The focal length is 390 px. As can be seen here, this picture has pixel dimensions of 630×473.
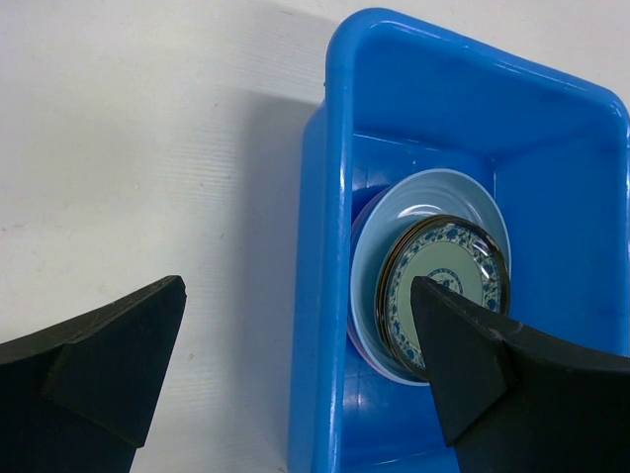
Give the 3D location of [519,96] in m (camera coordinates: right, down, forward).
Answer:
(0.171, -0.117, 0.320)

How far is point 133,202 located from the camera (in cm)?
29.6

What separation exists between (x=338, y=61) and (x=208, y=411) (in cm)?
27.7

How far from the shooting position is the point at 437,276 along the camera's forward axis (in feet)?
1.185

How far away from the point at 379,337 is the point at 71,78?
31.3cm

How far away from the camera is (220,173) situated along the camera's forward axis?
12.71 inches

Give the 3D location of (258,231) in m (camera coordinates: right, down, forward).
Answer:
(-0.048, -0.005, 0.334)

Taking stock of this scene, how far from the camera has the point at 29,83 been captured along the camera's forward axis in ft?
0.895

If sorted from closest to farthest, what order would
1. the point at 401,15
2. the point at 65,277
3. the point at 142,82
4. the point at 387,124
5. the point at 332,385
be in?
1. the point at 332,385
2. the point at 401,15
3. the point at 65,277
4. the point at 142,82
5. the point at 387,124

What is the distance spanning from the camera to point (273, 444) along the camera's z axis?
1.085 feet

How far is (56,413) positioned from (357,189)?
1.054 ft

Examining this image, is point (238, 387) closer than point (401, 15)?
No

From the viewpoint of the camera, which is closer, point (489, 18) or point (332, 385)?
point (332, 385)

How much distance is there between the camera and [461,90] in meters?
0.310

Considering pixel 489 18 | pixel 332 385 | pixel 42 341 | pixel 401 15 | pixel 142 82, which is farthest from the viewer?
pixel 489 18

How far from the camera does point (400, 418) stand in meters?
0.381

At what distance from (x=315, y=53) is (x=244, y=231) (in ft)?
0.590

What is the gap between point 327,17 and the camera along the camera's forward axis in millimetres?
370

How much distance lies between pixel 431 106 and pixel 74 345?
324 mm

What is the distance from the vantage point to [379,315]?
0.329 metres

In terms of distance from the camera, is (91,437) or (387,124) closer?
(91,437)

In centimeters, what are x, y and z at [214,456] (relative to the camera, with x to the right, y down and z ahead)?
(-8.2, 18.0, 31.1)

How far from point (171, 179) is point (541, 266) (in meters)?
0.366
